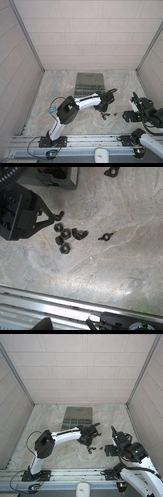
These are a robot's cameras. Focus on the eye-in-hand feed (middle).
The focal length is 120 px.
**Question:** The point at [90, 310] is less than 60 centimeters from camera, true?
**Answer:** yes

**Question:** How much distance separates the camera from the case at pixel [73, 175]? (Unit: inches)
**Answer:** 10.7 inches from the camera.

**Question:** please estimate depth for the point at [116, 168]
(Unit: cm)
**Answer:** 25.3 centimeters or so.

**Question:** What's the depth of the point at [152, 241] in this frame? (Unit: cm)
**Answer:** Its depth is about 23.4 centimeters.

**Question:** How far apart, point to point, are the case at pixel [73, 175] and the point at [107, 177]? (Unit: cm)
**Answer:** Estimated: 7.3 centimeters.

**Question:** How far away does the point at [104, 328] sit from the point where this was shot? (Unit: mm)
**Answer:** It's about 268 millimeters away.

